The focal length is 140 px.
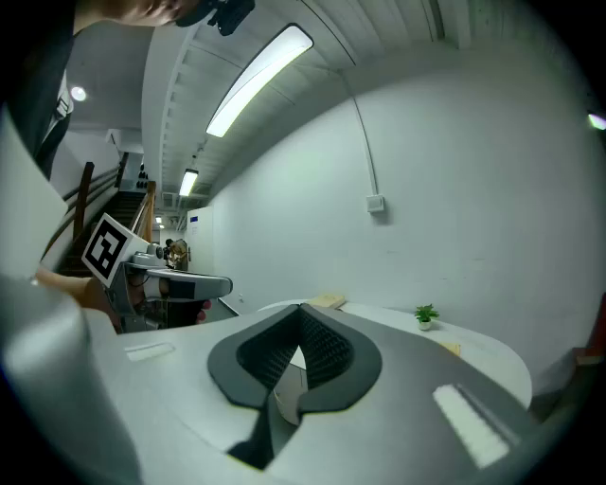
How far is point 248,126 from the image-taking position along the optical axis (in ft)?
4.854

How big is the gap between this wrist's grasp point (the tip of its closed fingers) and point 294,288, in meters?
1.117

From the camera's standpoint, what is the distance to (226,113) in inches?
34.55

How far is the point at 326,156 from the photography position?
938 millimetres

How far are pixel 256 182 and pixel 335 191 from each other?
42.00 inches

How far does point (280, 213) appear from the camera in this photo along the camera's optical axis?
1264mm

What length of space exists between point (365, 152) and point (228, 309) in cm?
296.2

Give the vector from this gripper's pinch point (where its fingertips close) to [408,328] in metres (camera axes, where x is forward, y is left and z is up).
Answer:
(0.365, -0.458, -0.335)

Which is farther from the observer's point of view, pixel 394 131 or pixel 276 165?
pixel 276 165

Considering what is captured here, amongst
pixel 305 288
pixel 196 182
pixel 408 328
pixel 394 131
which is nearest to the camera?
pixel 408 328

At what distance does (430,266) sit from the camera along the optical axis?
0.554 meters

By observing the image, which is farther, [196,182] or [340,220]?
[196,182]

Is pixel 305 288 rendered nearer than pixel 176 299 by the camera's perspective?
No

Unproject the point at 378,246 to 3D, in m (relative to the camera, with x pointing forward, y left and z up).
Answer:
(0.730, -0.410, -0.049)

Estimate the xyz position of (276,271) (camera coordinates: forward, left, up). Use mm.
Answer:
(1309, 247, -314)

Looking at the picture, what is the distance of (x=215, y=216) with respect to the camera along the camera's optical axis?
8.708ft

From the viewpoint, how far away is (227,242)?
7.069ft

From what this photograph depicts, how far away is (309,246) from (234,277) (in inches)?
60.18

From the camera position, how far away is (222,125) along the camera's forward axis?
991mm

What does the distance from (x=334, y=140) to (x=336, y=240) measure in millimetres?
704

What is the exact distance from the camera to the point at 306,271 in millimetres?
1070

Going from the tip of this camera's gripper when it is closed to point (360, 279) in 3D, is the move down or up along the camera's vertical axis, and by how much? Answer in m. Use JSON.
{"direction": "down", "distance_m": 0.196}

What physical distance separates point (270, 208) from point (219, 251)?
1.750 m

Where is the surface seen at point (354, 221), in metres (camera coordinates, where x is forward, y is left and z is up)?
(0.821, -0.305, 0.100)

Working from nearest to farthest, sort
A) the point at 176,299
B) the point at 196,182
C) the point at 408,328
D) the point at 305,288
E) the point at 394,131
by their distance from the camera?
1. the point at 176,299
2. the point at 408,328
3. the point at 394,131
4. the point at 305,288
5. the point at 196,182

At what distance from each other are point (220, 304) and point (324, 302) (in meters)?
2.698

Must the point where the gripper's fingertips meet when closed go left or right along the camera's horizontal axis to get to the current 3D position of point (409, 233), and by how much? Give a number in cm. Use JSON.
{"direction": "right", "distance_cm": 54.1}
